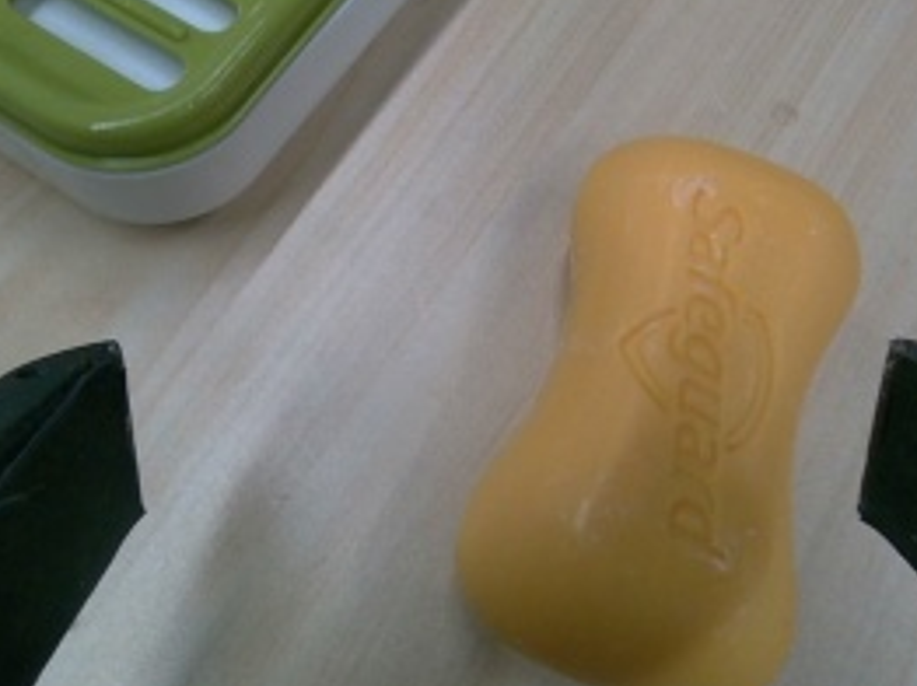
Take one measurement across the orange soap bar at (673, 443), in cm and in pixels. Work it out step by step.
Physical span ≈ 8.9 cm
Endpoints: (593, 684), (766, 166)
Span in pixels = √((766 - 593)² + (684 - 166)²) = 546 px
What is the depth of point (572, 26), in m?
0.17
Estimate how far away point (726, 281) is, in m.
0.12
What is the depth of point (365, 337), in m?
0.14
